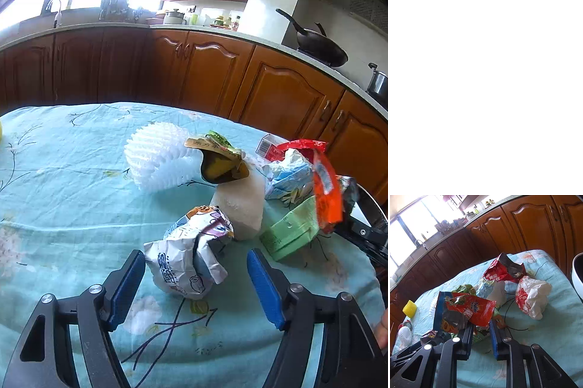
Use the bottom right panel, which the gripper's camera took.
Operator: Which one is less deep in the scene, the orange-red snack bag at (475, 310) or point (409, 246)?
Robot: the orange-red snack bag at (475, 310)
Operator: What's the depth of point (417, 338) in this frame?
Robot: around 237 mm
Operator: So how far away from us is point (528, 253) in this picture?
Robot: around 281 mm
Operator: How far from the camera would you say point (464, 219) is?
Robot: around 1348 mm
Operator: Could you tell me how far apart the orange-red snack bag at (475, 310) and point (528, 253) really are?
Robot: around 277 mm
